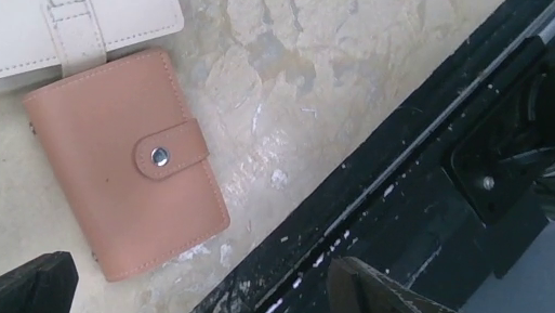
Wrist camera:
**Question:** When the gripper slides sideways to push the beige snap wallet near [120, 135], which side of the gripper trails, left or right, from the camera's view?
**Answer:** Right

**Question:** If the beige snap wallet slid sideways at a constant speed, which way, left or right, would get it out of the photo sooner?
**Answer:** Left

